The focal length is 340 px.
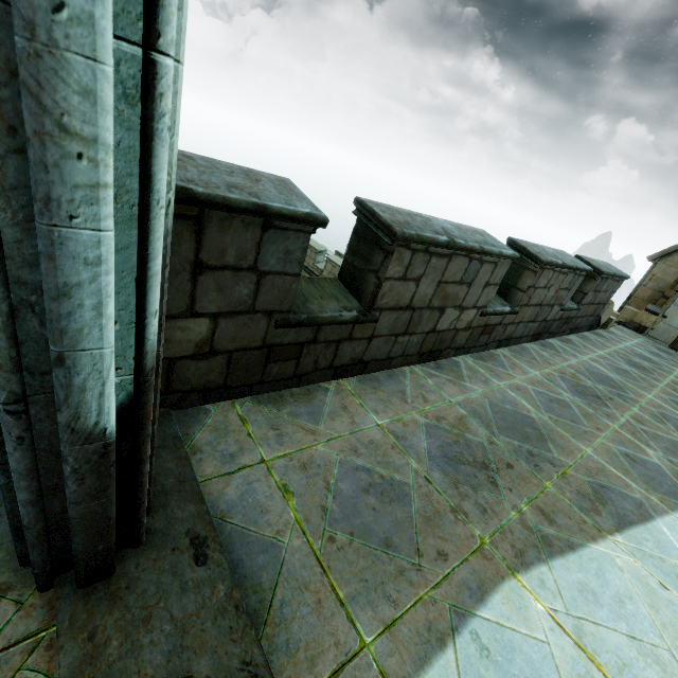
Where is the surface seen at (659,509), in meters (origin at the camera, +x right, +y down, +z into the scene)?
(3.20, 1.70, 3.38)

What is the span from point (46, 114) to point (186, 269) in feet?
4.71

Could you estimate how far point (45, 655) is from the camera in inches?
53.2

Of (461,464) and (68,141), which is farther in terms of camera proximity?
(461,464)

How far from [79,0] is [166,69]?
7.7 inches

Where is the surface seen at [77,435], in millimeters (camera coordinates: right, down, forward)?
(-843, 313, 1094)

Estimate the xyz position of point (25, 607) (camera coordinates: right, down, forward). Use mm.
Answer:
(-1339, 1149, 1450)

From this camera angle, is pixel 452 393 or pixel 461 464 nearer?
pixel 461 464

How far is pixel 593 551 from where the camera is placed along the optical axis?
2658mm

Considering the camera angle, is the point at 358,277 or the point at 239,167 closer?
the point at 239,167

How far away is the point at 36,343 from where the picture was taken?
3.21 feet

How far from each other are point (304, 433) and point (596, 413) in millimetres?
4486

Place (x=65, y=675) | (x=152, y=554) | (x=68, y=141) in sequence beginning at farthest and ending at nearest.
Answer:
(x=152, y=554)
(x=65, y=675)
(x=68, y=141)

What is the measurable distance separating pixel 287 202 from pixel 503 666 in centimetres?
296

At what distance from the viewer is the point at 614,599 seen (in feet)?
7.71

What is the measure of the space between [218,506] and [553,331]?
7.59 metres

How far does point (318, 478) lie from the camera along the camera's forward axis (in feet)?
8.09

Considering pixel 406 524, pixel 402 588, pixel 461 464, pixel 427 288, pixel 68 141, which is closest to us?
pixel 68 141

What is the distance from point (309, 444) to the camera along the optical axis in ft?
8.93

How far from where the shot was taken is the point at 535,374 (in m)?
5.43

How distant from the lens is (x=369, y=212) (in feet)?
10.2

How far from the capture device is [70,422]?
3.46 feet

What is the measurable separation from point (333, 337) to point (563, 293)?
5321 mm
